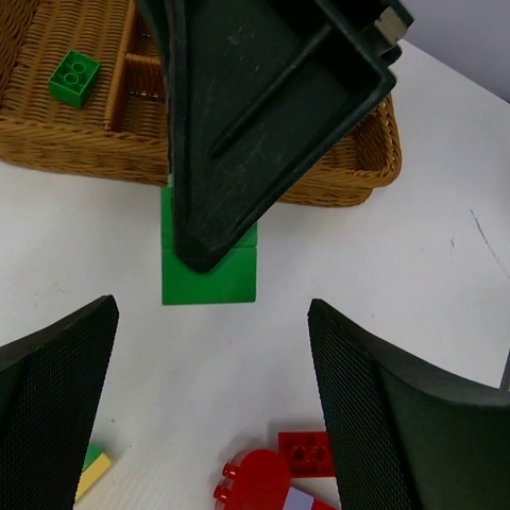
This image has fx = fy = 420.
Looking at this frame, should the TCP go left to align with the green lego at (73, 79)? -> Yes
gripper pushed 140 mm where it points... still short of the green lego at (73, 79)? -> Yes
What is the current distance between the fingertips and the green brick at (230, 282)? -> 19 mm
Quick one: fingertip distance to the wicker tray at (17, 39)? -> 403 mm
